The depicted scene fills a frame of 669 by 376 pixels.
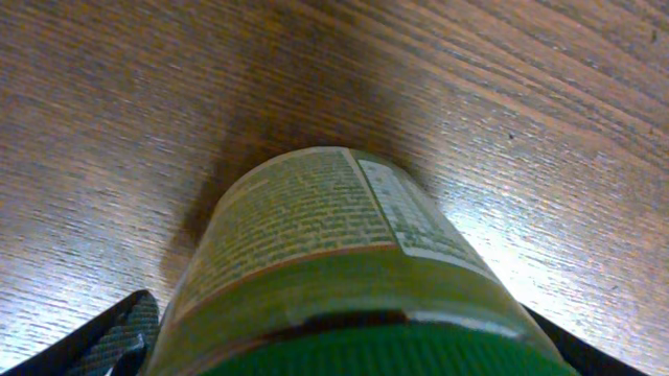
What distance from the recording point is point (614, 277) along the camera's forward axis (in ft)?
0.398

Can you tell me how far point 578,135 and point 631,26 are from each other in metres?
0.029

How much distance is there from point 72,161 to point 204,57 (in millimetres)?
43

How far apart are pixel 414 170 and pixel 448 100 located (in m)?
0.021

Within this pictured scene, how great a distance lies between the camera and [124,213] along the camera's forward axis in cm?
9.2

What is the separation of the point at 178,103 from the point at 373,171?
0.050 metres

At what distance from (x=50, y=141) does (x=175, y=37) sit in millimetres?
41

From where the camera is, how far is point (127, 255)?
0.320ft

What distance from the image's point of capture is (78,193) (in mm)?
88

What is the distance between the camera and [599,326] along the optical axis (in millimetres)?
132

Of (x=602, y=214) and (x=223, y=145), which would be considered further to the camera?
(x=602, y=214)

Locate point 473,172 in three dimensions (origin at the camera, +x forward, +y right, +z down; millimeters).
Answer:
(98, 39, -5)

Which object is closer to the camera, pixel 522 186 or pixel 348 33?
pixel 348 33

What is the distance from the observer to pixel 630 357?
14.2 cm

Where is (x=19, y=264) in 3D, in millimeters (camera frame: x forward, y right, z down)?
(95, -90, 22)

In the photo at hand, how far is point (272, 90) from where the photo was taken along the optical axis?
0.083 metres

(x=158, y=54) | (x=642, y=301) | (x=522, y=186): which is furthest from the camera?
(x=642, y=301)

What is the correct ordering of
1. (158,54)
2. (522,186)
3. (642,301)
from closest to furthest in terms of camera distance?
(158,54), (522,186), (642,301)

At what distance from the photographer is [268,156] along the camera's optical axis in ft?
0.294

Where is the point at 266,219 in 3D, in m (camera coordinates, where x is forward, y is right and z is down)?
(0.069, -0.014, 0.006)

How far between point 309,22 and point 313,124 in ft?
0.078

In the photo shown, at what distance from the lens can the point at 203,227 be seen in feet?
0.316

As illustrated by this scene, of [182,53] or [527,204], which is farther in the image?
[527,204]
